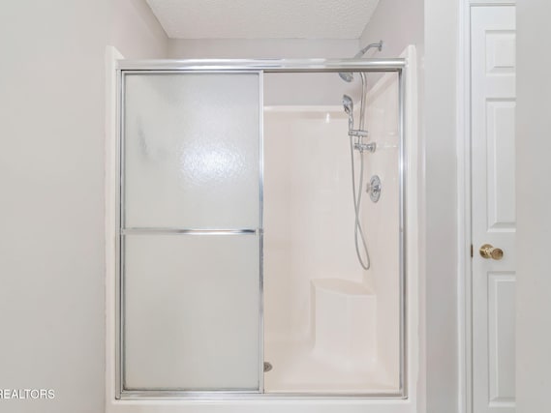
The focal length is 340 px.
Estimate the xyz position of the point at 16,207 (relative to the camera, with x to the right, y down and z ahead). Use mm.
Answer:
(-818, 3, 1091)

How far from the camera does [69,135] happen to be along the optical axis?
137 cm

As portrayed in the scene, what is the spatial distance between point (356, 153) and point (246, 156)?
1240 mm

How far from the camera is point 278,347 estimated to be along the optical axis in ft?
8.60

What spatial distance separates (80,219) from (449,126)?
66.5 inches

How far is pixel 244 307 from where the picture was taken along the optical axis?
5.89 ft

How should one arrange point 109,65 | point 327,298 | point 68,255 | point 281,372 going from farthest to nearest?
point 327,298
point 281,372
point 109,65
point 68,255

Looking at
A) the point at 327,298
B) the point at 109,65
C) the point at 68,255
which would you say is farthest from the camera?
the point at 327,298

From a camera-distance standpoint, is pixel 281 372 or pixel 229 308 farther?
pixel 281 372

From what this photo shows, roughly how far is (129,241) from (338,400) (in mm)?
1352

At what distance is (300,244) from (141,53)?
1.84m

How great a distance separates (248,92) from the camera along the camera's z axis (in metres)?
1.79

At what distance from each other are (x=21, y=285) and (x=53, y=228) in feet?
0.77

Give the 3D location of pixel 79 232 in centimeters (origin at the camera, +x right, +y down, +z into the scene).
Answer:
(-83, 11, 146)

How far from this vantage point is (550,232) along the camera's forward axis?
645 mm

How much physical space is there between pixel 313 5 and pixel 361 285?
2.04 m

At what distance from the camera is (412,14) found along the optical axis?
5.56ft

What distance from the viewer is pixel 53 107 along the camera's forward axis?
1.26 m

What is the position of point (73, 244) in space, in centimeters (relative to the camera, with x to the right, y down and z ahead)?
(-83, 15, 141)

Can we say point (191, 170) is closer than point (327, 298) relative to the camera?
Yes

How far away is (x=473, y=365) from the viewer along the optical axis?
156 centimetres

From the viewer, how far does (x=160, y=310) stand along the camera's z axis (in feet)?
5.90

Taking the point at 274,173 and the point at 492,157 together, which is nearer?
the point at 492,157
